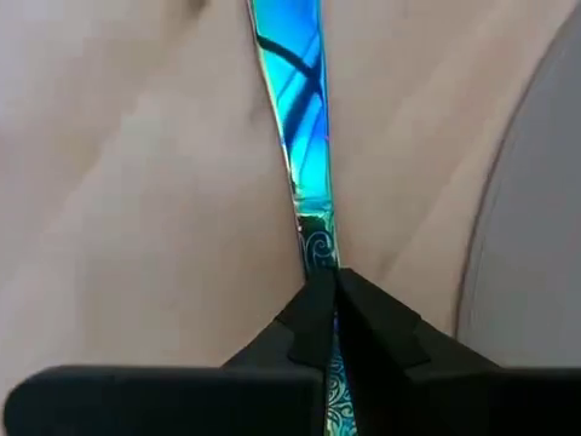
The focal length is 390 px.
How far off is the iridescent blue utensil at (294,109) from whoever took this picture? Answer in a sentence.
That's 11.1 centimeters.
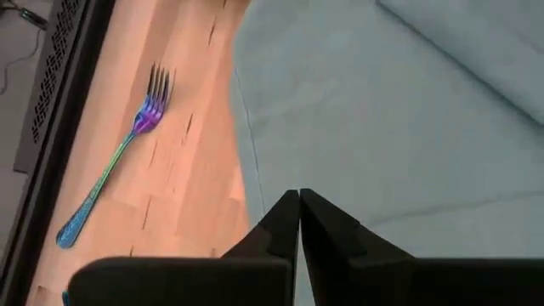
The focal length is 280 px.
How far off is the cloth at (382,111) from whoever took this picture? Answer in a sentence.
That's 21.9 centimeters.
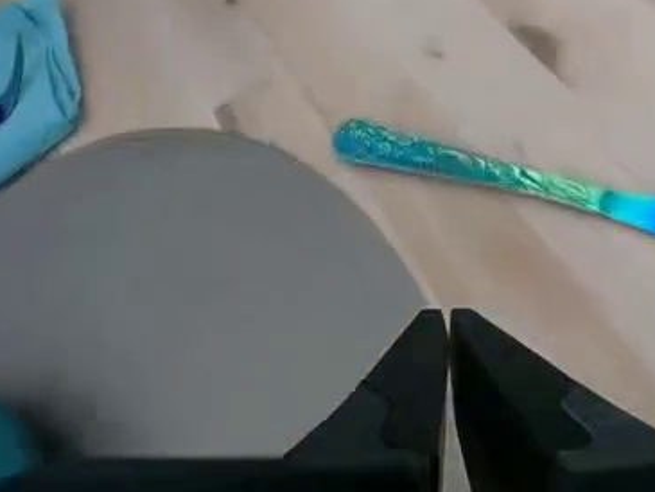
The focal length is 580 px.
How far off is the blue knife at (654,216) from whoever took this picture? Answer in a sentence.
That's 18.5 centimeters.
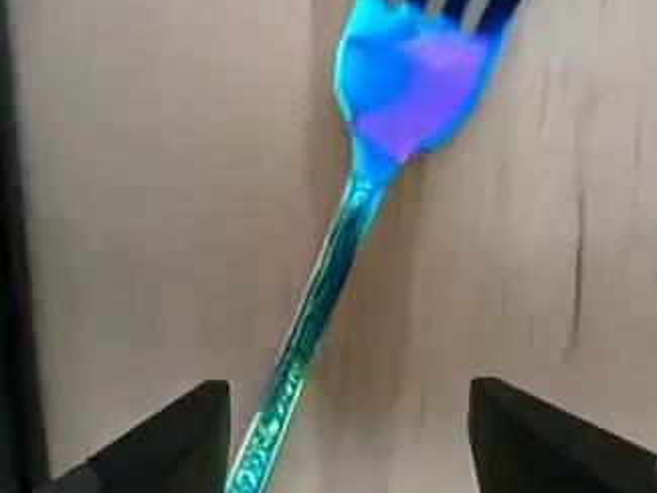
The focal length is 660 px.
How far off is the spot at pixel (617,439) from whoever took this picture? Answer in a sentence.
That's 8.0 centimeters.
